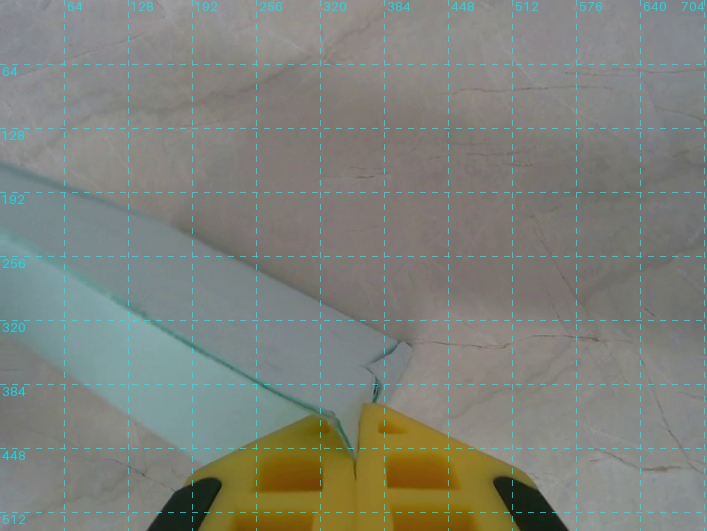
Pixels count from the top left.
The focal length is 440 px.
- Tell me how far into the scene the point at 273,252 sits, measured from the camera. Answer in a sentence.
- Measured from the camera, the point at 273,252 is 227 mm away.
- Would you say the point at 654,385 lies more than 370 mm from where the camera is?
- No.
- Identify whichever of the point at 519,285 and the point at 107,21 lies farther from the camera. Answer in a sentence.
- Between the point at 519,285 and the point at 107,21, the one lying at greater depth is the point at 107,21.
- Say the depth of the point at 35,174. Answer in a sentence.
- The distance from the camera to the point at 35,174 is 282 mm.
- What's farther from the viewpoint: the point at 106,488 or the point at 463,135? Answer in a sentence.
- Between the point at 106,488 and the point at 463,135, the greater distance from the camera belongs to the point at 106,488.
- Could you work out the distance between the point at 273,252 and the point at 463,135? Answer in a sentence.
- The distance of the point at 273,252 from the point at 463,135 is about 111 mm.
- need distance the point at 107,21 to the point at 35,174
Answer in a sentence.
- Measured point to point, the point at 107,21 and the point at 35,174 are 110 mm apart.
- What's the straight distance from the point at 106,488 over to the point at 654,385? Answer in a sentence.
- The 3D distance between the point at 106,488 and the point at 654,385 comes to 278 mm.
